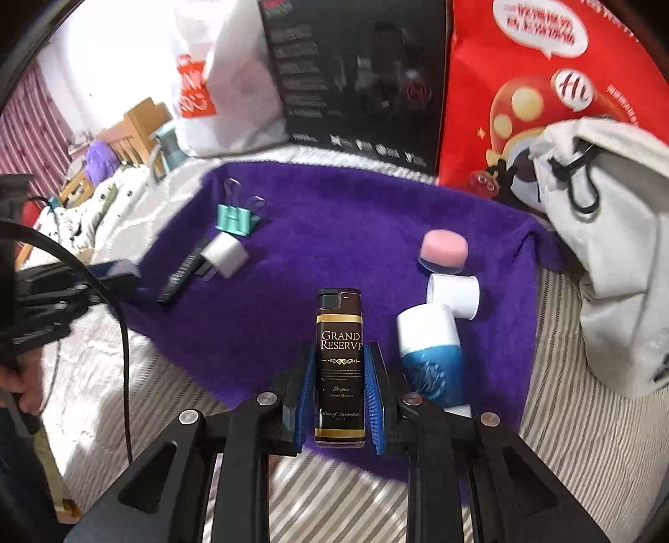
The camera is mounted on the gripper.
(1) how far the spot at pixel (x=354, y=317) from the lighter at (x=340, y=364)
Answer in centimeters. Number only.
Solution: 2.4
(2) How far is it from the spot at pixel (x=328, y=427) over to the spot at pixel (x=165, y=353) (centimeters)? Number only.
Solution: 13.3
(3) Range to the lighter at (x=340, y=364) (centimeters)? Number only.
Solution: 11.5
